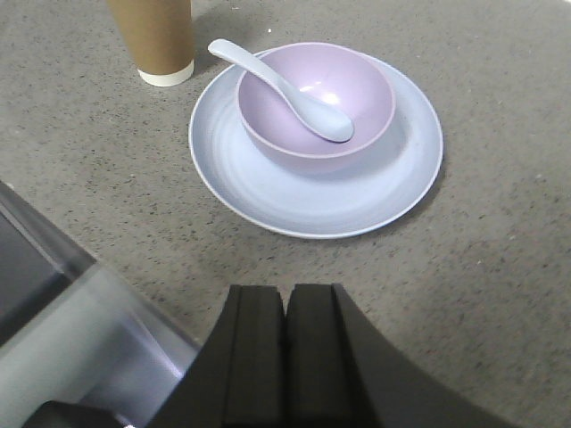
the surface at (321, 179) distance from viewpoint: 39.1 cm
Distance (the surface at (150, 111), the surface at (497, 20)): 42.6 cm
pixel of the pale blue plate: (268, 191)
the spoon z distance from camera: 40.4 cm
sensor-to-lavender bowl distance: 40.8 cm
